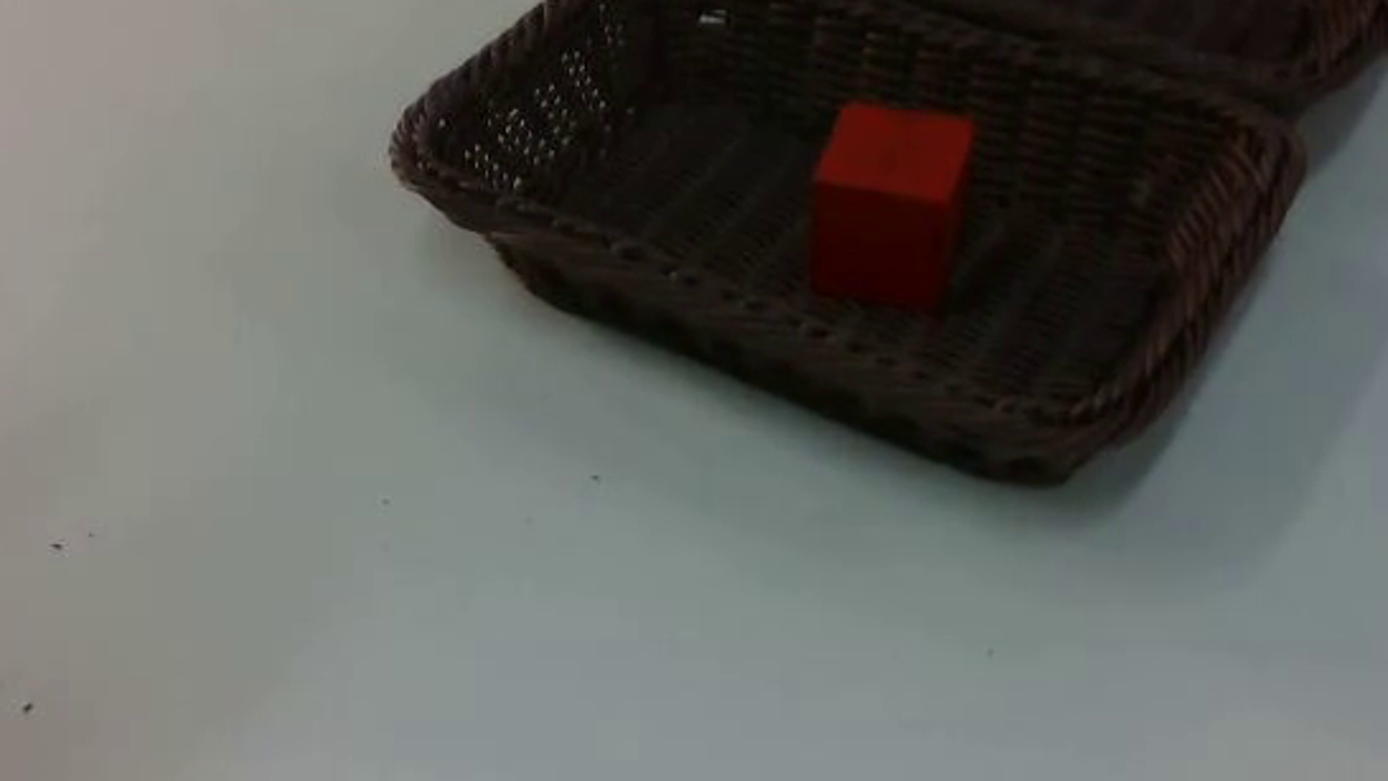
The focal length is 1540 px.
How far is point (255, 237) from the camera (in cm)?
62.7
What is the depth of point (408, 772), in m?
0.458
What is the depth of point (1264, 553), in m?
0.502
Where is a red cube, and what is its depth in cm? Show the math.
Pixel: (893, 202)
Endpoints: (870, 304), (903, 108)
Size in pixels = √((903 − 870)² + (304 − 108)²) = 199 px
True size ≈ 7.0 cm
Depth = focal length × true size / size in pixels = 1540 × 7.0 / 199 = 54.2 cm
